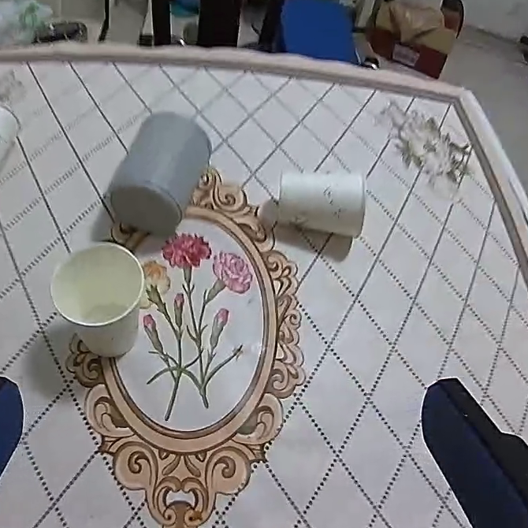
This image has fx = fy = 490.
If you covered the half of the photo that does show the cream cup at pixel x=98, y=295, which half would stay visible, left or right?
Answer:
Right
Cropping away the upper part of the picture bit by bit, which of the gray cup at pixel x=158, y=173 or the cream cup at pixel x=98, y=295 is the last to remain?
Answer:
The cream cup
